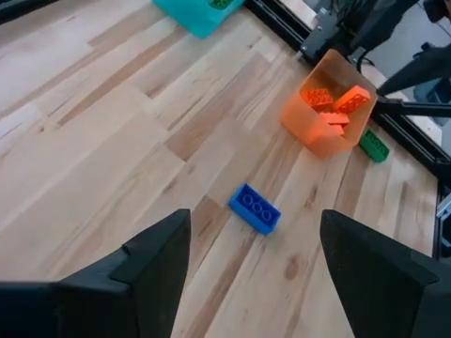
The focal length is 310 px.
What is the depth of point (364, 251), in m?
0.080
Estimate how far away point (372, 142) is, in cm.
58.0
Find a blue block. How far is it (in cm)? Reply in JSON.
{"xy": [247, 203], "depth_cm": 39.5}
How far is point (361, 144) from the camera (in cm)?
58.3
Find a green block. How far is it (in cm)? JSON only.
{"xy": [373, 145], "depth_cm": 57.6}
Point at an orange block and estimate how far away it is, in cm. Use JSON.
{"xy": [356, 97], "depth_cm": 55.0}
